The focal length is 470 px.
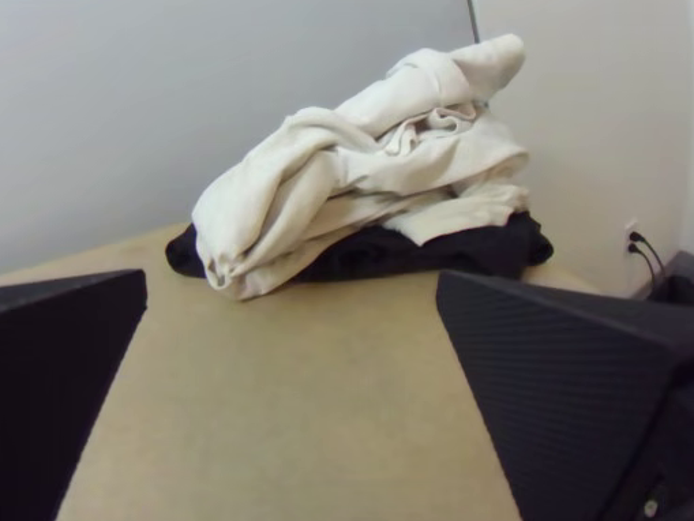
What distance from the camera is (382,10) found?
0.613 meters

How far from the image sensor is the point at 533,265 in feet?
1.127

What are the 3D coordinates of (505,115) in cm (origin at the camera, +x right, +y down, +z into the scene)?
(29.0, -24.8, 78.1)

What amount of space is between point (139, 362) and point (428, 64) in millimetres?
314

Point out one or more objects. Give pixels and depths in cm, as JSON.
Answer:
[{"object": "black cloth", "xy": [446, 250], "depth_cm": 33.3}, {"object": "white cloth", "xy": [364, 172], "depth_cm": 31.2}]

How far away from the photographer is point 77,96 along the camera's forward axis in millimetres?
482

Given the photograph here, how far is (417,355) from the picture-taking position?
0.960ft

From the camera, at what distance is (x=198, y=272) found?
416 millimetres

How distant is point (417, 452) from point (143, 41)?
53.5 centimetres

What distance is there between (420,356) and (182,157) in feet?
1.410

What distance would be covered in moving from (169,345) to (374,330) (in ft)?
0.500

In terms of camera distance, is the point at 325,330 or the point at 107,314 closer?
the point at 107,314

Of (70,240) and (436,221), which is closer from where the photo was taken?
(436,221)

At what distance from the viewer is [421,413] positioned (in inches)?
9.87

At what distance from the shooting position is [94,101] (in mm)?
495

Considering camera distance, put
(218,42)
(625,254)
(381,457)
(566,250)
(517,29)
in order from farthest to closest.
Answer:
(625,254) > (566,250) > (517,29) > (218,42) > (381,457)

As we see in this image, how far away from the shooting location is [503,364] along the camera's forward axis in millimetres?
86

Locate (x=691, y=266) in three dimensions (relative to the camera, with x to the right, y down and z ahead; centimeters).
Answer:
(122.9, 9.7, 134.2)
